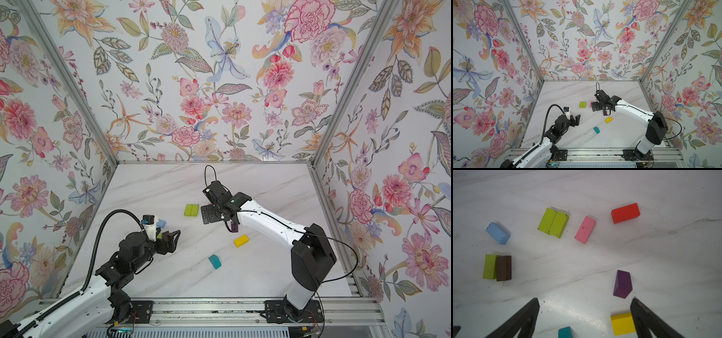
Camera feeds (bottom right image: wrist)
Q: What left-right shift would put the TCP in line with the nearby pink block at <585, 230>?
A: Right 0.2 inches.
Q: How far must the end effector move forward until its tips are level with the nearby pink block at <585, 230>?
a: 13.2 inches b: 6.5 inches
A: b
